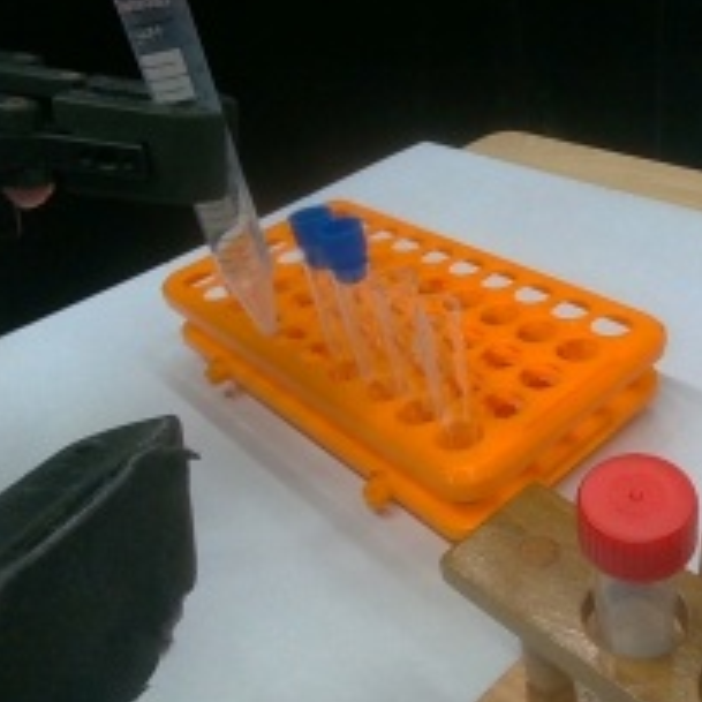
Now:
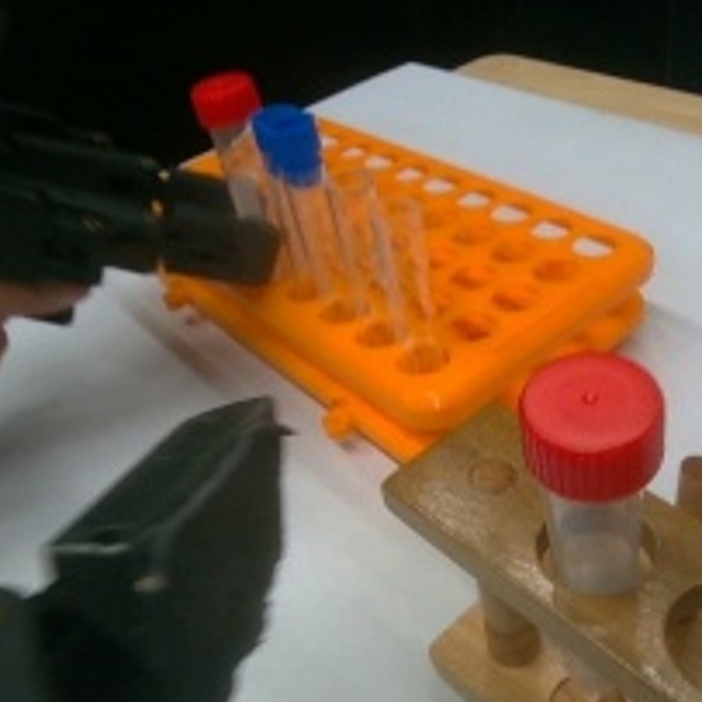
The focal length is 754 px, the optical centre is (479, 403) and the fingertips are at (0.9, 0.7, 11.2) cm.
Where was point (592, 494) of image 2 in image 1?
[640, 576]
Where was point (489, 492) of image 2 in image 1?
[536, 566]
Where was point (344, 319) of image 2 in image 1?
[383, 397]
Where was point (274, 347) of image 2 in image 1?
[312, 420]
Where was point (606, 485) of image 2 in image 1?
[652, 569]
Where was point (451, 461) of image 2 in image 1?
[500, 538]
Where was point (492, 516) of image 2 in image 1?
[541, 588]
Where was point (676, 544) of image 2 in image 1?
out of view
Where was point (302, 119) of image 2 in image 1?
[352, 223]
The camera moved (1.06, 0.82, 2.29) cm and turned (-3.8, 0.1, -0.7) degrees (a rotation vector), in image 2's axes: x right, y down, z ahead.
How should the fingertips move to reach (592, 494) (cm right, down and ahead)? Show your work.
Match in image 1: (640, 576)
Lens distortion: small
With the camera's turn undone = (640, 576) rotated by (3.8, -0.1, 0.7) degrees = (635, 526)
Parallax in x = 635 - 592 = 43 px
Pixels from centre = 635 - 479 = 156 px
Depth = (focal length * move right - pixels from centre * move ahead) / parallax = (754 * 1.06 - 156 * 2.29) / 43 = (799.24 - 357.24) / 43 = 442 / 43 = 10.3 cm
Right of the camera = (x - centre x) * depth / focal length = (592 - 479) * 10.3 / 754 = 1.5 cm
Down from the camera = (y - centre y) * depth / focal length = (494 - 403) * 10.3 / 754 = 1.2 cm
Offset = (right, down, depth) - fingertips = (1.5, 1.2, 10.3) - (0.9, 0.7, 11.2) = (0.6, 0.5, -0.9) cm
Between the fingers? yes
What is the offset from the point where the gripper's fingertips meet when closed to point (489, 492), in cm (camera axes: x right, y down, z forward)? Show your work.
Match in image 1: (536, 566)
Lens distortion: small
With the camera's turn undone = (536, 566) rotated by (3.8, -0.1, 0.7) degrees = (532, 515)
Parallax in x = 532 - 489 = 43 px
Pixels from centre = 532 - 479 = 53 px
Depth = (focal length * move right - pixels from centre * move ahead) / parallax = (754 * 1.06 - 53 * 2.29) / 43 = (799.24 - 121.37) / 43 = 677.87 / 43 = 15.8 cm
Right of the camera = (x - centre x) * depth / focal length = (489 - 479) * 15.8 / 754 = 0.2 cm
Down from the camera = (y - centre y) * depth / focal length = (492 - 403) * 15.8 / 754 = 1.9 cm
Offset = (right, down, depth) - fingertips = (0.2, 1.9, 15.8) - (0.9, 0.7, 11.2) = (-0.7, 1.2, 4.6) cm
Between the fingers? no
